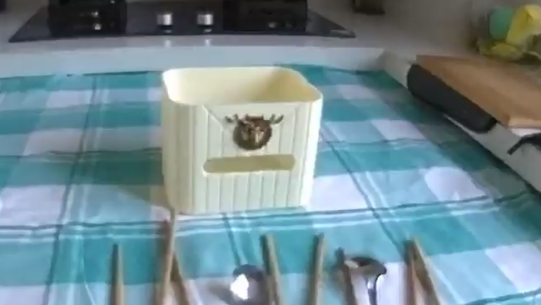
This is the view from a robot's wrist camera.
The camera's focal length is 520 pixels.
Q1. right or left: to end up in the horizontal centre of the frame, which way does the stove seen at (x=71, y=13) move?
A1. Right

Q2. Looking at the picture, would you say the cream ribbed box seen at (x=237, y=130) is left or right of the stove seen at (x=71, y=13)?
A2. Right

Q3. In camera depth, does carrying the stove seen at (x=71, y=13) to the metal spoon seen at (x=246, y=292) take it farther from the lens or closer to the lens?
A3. Closer

